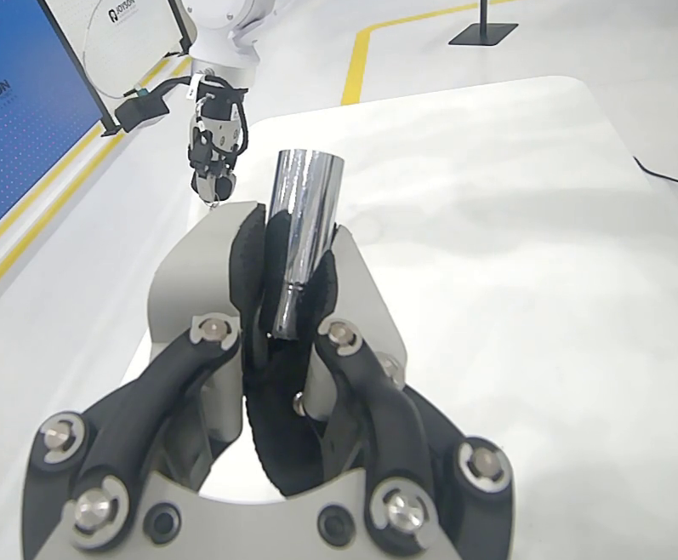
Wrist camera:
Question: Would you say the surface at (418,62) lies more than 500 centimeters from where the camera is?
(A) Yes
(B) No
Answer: (B)

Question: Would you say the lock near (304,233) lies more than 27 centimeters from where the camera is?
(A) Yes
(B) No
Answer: (B)

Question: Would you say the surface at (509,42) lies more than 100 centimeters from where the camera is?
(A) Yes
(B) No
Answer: (A)

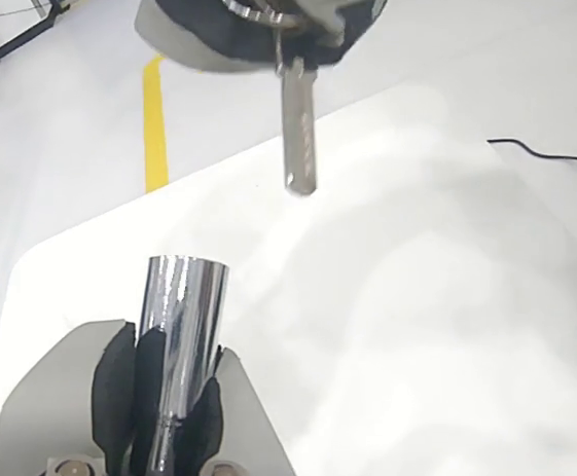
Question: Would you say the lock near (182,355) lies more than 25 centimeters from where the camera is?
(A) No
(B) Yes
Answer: (A)

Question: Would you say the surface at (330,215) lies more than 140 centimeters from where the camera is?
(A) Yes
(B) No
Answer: (B)

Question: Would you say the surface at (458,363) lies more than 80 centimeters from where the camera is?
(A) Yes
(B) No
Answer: (B)

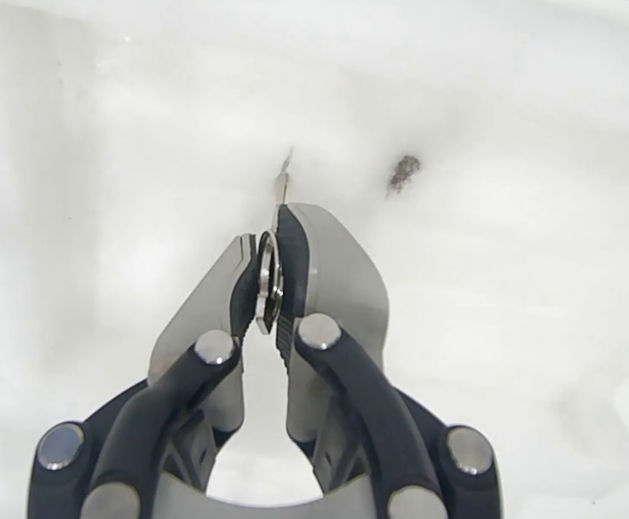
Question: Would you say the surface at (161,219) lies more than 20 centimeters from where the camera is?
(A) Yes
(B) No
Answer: (B)

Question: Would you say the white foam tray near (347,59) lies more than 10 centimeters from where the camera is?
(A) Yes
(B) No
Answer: (A)

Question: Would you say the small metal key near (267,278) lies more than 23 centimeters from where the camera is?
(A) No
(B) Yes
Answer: (A)

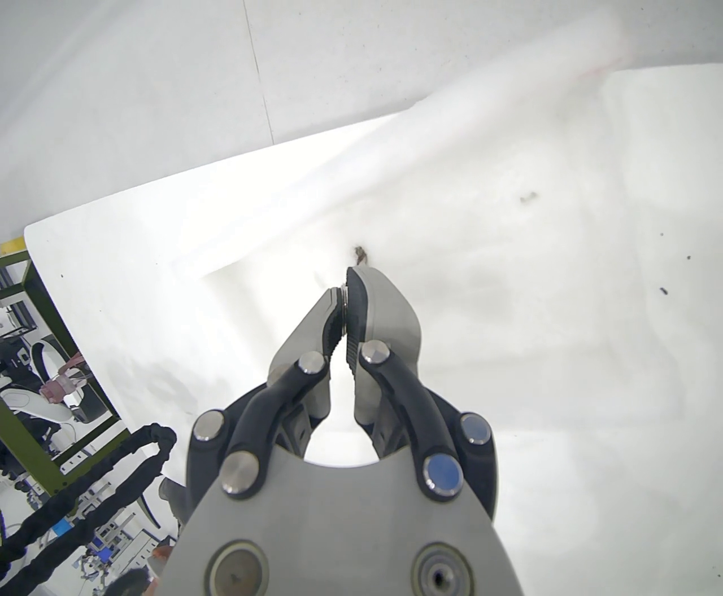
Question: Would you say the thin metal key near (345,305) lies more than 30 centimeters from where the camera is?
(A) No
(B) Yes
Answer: (A)

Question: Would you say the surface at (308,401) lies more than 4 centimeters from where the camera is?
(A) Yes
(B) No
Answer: (A)

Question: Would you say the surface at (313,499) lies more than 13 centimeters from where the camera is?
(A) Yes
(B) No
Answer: (B)

